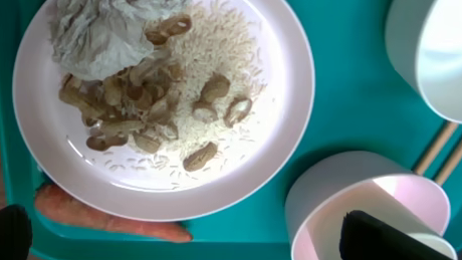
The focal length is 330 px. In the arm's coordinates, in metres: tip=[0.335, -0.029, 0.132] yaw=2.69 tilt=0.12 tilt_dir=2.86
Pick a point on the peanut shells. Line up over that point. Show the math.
Peanut shells: pixel (137, 100)
Spot straight below the gripper: (165, 93)
Error right in the image ≈ -0.017 m
Error up in the image ≈ -0.005 m
Image right, in the arm's axes = (cos(yaw), sin(yaw)) = (cos(2.69), sin(2.69)) = (-0.900, 0.436)
Image up, in the arm's axes = (-sin(yaw), cos(yaw)) = (-0.436, -0.900)
Move = error right × image right + error up × image up = -0.017 × (-0.900, 0.436) + (-0.005) × (-0.436, -0.900) = (0.017, -0.003) m
New position = tip + move = (0.335, -0.029) + (0.017, -0.003) = (0.352, -0.032) m
Length of the move = √(0.017² + (-0.003)²) = 0.017 m
Lined up before moving (within 0.02 m)? 0.017 < 0.02, so yes
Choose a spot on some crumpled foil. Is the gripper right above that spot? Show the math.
Crumpled foil: pixel (106, 10)
Spot straight below the gripper: (165, 93)
Error right in the image ≈ -0.029 m
Error up in the image ≈ 0.046 m
Image right, in the arm's axes = (cos(yaw), sin(yaw)) = (cos(2.69), sin(2.69)) = (-0.900, 0.436)
Image up, in the arm's axes = (-sin(yaw), cos(yaw)) = (-0.436, -0.900)
Move = error right × image right + error up × image up = -0.029 × (-0.900, 0.436) + 0.046 × (-0.436, -0.900) = (0.006, -0.054) m
New position = tip + move = (0.335, -0.029) + (0.006, -0.054) = (0.341, -0.083) m
Length of the move = √(0.006² + (-0.054)²) = 0.054 m
Lined up (within 0.02 m)? 0.054 ≥ 0.02, so no
